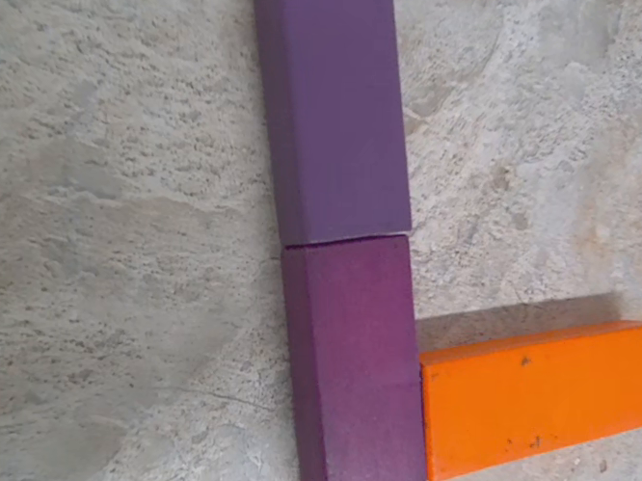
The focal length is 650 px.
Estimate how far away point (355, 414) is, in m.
0.147
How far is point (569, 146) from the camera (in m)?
0.188
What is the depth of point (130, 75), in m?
0.135
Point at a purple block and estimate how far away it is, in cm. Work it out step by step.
Pixel: (346, 280)
Opposite edges: (292, 381), (420, 370)
Apparent size = √((420 − 292)² + (381 − 370)²) = 128 px
Actual size ≈ 3.0 cm
Depth = focal length × actual size ÷ apparent size = 650 × 3.0 ÷ 128 = 15.2 cm
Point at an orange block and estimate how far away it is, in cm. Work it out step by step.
Pixel: (520, 396)
Opposite edges: (532, 335), (553, 449)
Apparent size = √((553 − 532)² + (449 − 335)²) = 116 px
Actual size ≈ 3.0 cm
Depth = focal length × actual size ÷ apparent size = 650 × 3.0 ÷ 116 = 16.8 cm
